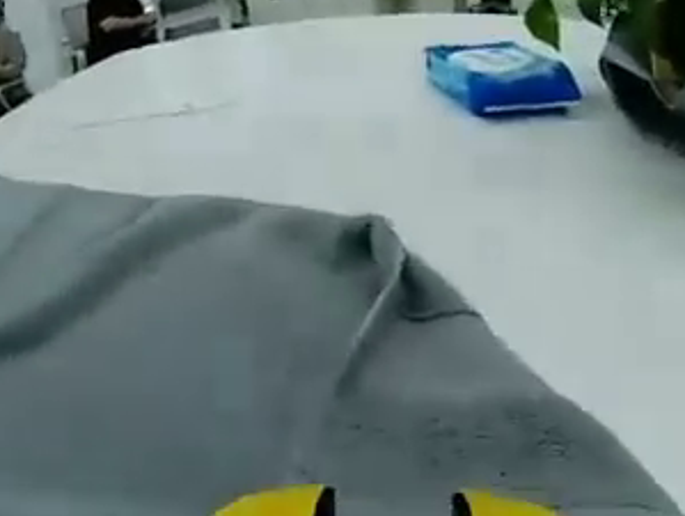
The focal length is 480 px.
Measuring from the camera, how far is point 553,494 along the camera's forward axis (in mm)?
123

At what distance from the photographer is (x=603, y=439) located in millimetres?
136

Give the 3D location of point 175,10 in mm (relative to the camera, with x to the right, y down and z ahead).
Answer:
(-1022, -1467, 2496)

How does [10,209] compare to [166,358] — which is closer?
[166,358]

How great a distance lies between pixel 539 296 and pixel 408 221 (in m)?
0.09

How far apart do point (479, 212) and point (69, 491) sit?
0.844ft

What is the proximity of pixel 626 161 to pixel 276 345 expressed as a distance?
28.3 cm

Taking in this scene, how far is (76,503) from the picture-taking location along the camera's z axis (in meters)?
0.15

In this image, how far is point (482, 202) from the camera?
28.7cm

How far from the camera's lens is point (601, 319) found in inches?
7.62

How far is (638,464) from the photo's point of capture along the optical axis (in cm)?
12.7

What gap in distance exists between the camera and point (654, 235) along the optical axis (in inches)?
9.36

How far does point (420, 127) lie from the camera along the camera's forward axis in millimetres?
399

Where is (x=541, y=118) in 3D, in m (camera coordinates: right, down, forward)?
(0.176, -0.126, 0.393)

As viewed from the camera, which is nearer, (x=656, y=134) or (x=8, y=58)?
(x=656, y=134)

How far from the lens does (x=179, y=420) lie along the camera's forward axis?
18.1cm

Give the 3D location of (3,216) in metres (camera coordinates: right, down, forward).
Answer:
(-0.340, -0.042, 0.397)

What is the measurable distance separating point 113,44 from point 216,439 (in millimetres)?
2896

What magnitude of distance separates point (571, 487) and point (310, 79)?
54.9 centimetres

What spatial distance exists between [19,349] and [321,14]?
2.66m

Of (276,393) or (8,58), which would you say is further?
(8,58)

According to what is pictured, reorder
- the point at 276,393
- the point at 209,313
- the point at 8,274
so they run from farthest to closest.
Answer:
the point at 8,274 > the point at 209,313 > the point at 276,393

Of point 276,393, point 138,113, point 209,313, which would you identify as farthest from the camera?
point 138,113
